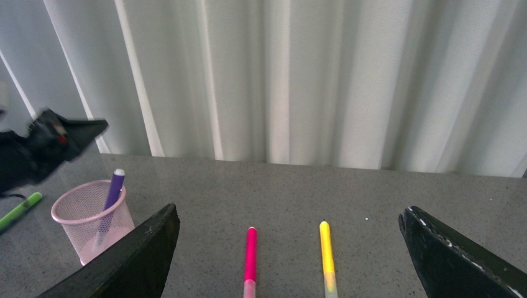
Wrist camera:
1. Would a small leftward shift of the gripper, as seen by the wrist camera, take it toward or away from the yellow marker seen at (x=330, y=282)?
Away from.
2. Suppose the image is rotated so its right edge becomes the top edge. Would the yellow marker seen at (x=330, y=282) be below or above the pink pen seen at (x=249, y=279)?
Above.
